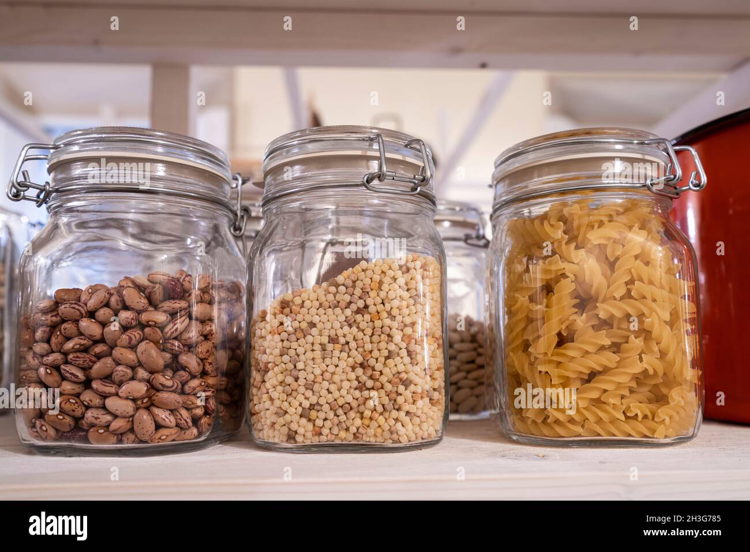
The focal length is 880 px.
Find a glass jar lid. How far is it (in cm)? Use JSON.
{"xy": [127, 165], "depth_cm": 47.6}
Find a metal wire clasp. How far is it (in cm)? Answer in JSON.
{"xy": [394, 175], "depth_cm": 48.0}
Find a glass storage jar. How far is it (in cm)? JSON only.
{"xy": [131, 297], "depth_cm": 45.1}
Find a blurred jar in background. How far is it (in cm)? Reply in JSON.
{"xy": [465, 306], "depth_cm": 62.9}
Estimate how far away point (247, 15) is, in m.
0.59
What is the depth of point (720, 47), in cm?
60.4
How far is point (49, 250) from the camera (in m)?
0.48
